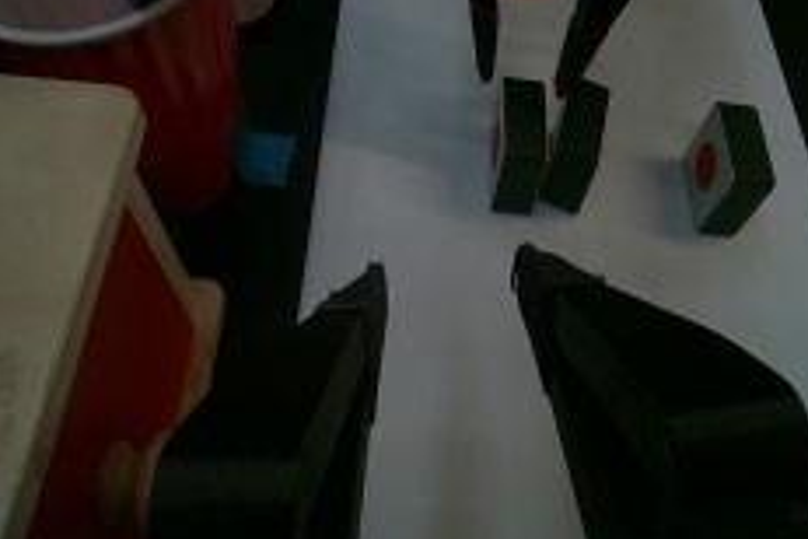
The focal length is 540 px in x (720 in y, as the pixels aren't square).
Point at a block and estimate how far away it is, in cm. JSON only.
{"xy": [729, 169], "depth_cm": 23.8}
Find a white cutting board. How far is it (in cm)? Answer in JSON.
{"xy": [473, 526], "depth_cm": 20.2}
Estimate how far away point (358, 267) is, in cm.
24.1
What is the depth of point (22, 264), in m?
0.128
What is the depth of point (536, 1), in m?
0.317
